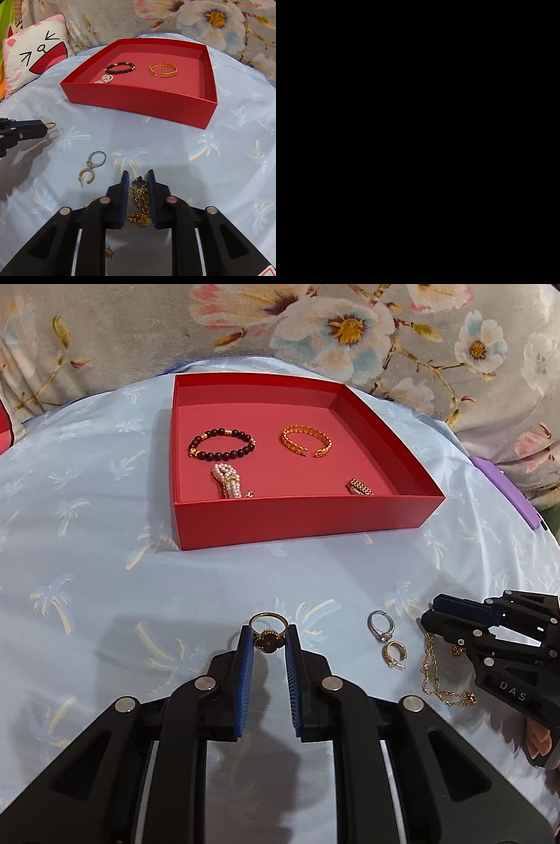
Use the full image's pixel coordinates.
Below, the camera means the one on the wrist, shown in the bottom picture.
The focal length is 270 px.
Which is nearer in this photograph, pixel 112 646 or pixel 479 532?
pixel 112 646

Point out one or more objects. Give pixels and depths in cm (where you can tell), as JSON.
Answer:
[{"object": "red box", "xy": [303, 521], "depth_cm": 19.0}, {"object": "chain", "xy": [435, 679]}, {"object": "dark bead bracelet", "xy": [222, 444]}, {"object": "pale blue cloth", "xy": [52, 585], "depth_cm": 13.6}, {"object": "gold cuff bracelet", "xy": [306, 441]}, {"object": "gold ring", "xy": [266, 634]}]

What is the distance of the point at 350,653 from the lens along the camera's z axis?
0.512 feet

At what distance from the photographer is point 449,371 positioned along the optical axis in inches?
14.23

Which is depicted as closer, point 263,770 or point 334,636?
point 263,770

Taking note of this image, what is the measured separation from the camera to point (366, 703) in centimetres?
6.8

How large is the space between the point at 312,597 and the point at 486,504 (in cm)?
41.5

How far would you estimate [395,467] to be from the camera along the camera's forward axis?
27.4cm

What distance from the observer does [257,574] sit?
180mm

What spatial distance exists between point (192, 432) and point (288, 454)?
0.361 feet

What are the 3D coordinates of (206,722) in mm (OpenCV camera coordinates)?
(-21, 47, 65)

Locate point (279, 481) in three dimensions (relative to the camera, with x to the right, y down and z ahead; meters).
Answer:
(0.000, -0.078, 0.242)

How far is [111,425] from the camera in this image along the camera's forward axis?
0.262 m

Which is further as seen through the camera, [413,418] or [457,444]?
[457,444]

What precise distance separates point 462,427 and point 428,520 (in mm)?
425

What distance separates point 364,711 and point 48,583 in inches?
8.07

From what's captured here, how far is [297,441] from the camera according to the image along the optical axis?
0.286 meters

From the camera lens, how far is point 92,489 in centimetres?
20.1
